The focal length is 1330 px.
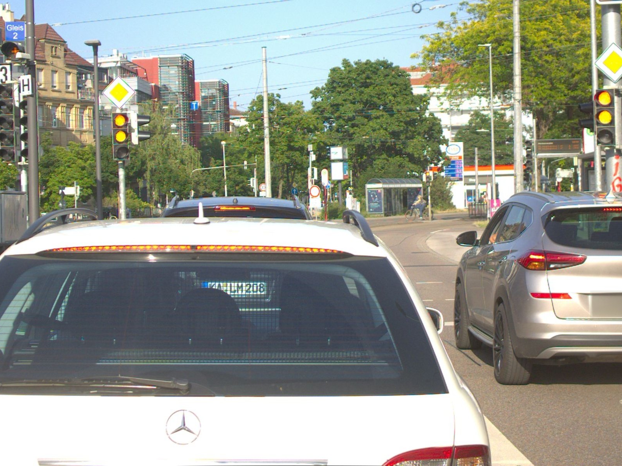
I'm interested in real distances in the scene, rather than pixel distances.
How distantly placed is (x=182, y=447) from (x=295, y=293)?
575 mm

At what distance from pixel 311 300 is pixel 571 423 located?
628 cm

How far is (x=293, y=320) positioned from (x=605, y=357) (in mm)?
7081

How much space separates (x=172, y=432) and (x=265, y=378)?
38 cm

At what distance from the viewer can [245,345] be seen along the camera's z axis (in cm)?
347

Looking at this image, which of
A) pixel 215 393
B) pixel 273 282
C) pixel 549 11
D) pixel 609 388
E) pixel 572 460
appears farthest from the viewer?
pixel 549 11

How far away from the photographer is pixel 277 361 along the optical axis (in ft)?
11.2

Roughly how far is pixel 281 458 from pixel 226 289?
1.85 feet

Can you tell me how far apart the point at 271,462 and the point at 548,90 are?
218ft

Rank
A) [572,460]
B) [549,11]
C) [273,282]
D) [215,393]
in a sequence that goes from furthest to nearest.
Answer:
[549,11], [572,460], [273,282], [215,393]

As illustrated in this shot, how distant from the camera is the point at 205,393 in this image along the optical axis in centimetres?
330

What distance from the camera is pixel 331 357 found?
13.1ft

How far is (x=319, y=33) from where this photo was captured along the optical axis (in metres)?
58.0

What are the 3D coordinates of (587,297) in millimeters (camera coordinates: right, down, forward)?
(2264, 525, 10945)

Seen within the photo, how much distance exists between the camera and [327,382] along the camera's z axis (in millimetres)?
3575

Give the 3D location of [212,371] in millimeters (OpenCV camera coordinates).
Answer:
(-252, 350, 3383)

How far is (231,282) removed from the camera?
12.0 ft

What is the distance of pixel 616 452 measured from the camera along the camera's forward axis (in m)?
8.50

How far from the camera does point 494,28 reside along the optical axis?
224 feet

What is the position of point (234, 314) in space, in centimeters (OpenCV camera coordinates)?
(-20, 21, 351)

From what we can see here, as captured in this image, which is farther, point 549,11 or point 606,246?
point 549,11

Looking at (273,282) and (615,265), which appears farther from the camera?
(615,265)
